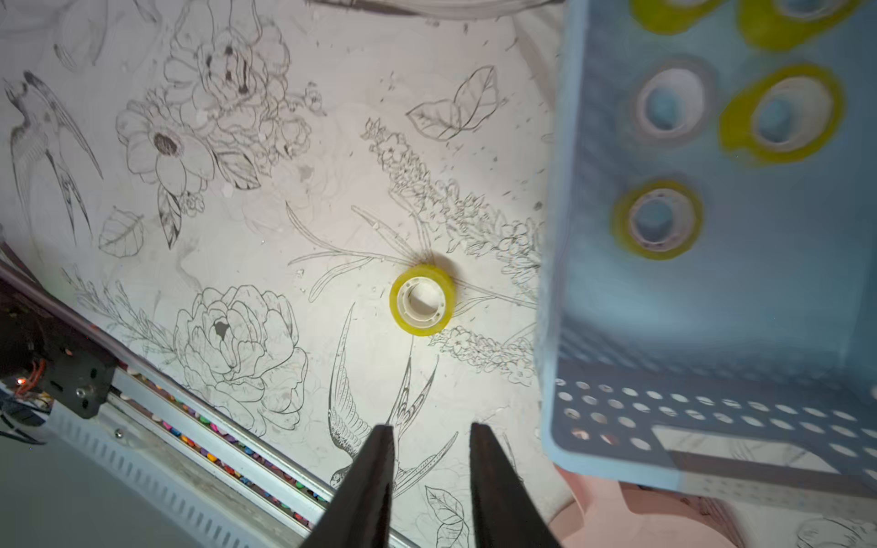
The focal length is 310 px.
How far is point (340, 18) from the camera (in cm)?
22.1
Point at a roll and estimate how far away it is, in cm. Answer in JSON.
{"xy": [421, 293], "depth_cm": 24.1}
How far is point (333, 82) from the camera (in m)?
0.229
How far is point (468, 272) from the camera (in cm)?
23.3
